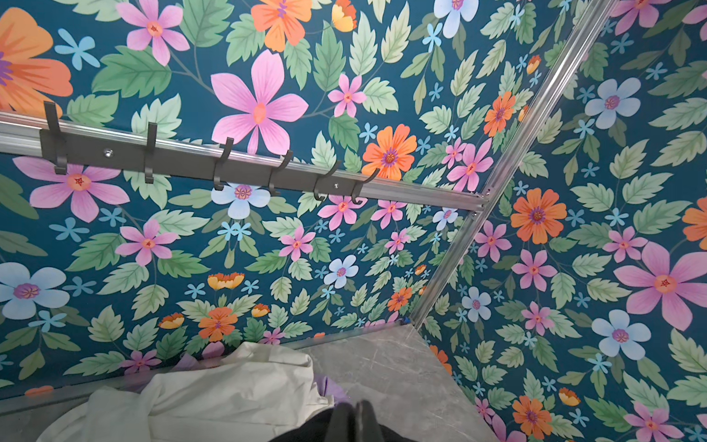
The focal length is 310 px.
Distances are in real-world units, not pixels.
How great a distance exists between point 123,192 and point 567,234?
2.627ft

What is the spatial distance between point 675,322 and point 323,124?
2.218 ft

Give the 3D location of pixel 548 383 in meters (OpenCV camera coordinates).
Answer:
(0.443, 0.346, 0.665)

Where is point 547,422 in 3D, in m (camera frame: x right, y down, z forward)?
(0.443, 0.431, 0.662)

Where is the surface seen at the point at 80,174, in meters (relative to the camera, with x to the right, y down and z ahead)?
(-0.323, -0.051, 0.373)

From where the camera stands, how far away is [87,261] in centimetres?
42.4

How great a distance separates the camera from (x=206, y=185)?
45.3cm

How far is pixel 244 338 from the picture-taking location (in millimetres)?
645

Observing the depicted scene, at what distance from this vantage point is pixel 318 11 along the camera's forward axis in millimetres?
401

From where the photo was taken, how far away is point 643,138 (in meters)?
0.561

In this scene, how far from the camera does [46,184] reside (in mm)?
361

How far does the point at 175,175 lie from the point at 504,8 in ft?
1.841

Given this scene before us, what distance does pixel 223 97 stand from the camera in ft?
1.320

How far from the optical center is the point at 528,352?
70.4 centimetres

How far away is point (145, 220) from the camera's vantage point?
1.428 feet

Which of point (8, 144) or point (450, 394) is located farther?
point (450, 394)

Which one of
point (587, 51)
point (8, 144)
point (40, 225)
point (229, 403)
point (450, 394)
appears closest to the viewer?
point (8, 144)

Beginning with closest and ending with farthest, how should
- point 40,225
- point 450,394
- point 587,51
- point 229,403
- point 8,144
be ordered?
1. point 8,144
2. point 40,225
3. point 229,403
4. point 587,51
5. point 450,394

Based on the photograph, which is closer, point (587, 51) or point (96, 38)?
point (96, 38)

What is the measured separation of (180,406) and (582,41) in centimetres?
95.6

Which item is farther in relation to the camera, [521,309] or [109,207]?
[521,309]

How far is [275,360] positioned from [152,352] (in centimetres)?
22.1

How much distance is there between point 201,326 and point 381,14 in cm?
57.2
